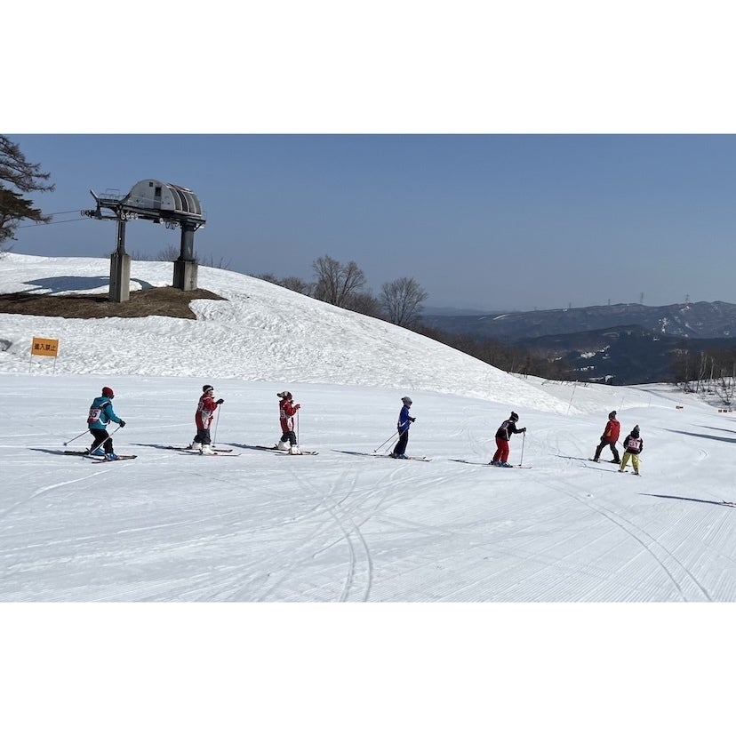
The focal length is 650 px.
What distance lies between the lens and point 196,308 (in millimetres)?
37219

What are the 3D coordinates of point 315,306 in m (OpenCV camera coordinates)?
(-3.69, -4.31, 45.09)

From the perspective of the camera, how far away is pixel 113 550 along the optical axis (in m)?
9.16

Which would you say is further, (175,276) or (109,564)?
(175,276)

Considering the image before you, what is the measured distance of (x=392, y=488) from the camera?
13734 millimetres

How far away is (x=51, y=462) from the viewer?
1332 centimetres

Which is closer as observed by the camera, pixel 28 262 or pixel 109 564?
pixel 109 564

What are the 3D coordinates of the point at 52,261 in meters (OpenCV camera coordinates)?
(-24.59, -8.29, 50.47)

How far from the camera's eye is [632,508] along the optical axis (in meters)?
14.1

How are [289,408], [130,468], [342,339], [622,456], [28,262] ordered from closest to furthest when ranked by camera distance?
1. [130,468]
2. [289,408]
3. [622,456]
4. [342,339]
5. [28,262]

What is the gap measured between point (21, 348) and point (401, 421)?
1957cm

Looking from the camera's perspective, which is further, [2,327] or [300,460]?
[2,327]

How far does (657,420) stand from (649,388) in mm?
41805

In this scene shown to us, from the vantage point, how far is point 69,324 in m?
32.2

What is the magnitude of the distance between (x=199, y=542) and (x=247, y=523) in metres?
1.15

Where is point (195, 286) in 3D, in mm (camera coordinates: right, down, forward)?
(-10967, -5159, 41031)

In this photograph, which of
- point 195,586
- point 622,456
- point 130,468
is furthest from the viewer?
point 622,456

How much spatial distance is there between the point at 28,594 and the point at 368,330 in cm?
3509

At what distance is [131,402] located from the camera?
70.5 ft

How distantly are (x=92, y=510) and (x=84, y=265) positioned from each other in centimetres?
4027

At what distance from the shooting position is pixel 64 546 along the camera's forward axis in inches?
360

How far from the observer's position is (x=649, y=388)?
77312 mm

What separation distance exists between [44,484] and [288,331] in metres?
26.0
